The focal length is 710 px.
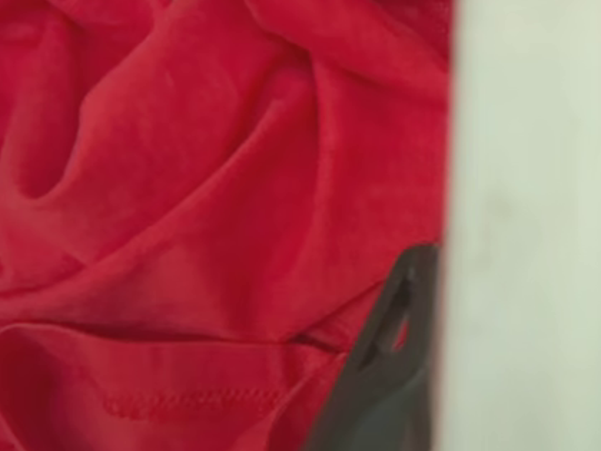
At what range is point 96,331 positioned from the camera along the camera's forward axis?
0.163 meters

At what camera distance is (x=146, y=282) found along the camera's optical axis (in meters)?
0.157

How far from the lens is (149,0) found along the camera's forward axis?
0.165m

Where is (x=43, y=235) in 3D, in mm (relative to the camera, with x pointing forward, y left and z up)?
(159, 50, -2)

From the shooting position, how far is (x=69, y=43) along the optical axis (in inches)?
6.70

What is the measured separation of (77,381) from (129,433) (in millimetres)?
16

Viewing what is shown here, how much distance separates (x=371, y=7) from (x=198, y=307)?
2.82 inches

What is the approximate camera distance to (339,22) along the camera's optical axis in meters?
0.146

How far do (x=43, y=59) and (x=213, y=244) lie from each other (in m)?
0.054

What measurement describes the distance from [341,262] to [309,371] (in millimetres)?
26

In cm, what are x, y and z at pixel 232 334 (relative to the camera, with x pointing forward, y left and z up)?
(16.0, 1.4, -2.4)

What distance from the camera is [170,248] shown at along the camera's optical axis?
0.503 ft

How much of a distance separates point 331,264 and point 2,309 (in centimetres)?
6.8

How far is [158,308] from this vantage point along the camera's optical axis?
0.522 ft

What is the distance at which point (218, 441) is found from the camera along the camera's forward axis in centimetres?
15.9

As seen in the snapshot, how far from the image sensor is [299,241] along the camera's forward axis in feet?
0.522

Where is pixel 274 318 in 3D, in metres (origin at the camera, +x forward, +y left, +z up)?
(0.159, 0.005, -0.020)
